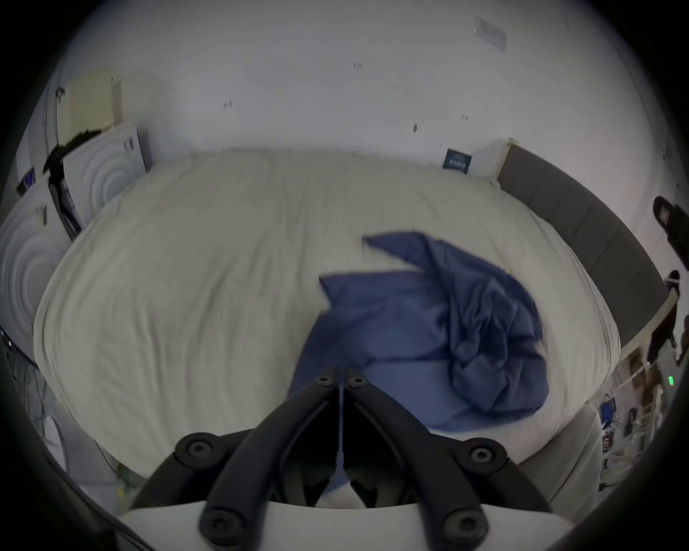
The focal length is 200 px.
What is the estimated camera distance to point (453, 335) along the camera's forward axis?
23.4cm

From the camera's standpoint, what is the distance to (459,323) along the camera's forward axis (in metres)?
0.247

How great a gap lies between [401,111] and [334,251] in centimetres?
95.4

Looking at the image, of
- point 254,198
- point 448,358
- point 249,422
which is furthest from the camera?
point 254,198

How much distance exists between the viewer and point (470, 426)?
16.2 cm

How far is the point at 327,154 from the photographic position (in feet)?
2.544

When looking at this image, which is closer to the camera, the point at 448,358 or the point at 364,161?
the point at 448,358

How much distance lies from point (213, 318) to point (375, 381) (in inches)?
8.43

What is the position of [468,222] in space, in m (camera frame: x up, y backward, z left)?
(0.149, -0.487, -0.340)

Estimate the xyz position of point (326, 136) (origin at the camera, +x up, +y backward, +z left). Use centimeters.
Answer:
(71.0, -88.0, 9.4)

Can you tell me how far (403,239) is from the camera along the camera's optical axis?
35.9 cm

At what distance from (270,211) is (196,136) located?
3.311ft

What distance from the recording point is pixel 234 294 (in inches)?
10.12

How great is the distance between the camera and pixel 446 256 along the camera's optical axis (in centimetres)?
33.2

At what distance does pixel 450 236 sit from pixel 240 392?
1.581 ft

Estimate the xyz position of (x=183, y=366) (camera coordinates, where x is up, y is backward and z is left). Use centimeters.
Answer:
(-10.8, -17.9, 19.4)

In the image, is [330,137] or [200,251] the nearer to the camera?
[200,251]

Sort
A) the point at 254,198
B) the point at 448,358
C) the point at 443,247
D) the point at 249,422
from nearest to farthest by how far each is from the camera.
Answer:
1. the point at 249,422
2. the point at 448,358
3. the point at 443,247
4. the point at 254,198

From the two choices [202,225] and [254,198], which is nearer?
[202,225]

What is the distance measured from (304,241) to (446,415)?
32.7 cm

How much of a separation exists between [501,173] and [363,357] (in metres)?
1.325

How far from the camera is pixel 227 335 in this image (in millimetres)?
217

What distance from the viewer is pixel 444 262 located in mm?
323
